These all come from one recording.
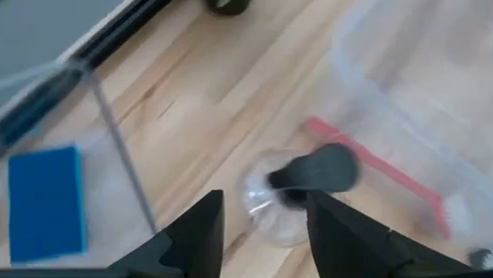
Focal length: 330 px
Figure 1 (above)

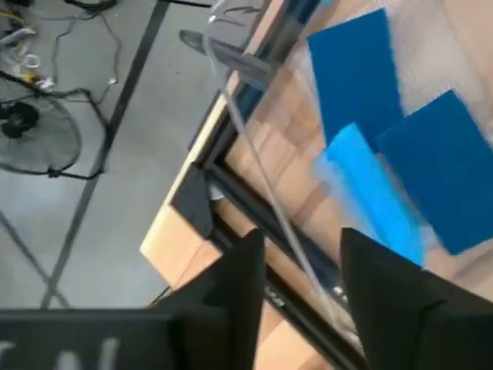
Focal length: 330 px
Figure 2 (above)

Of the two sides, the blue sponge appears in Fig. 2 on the right.
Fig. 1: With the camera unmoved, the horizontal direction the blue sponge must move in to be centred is right.
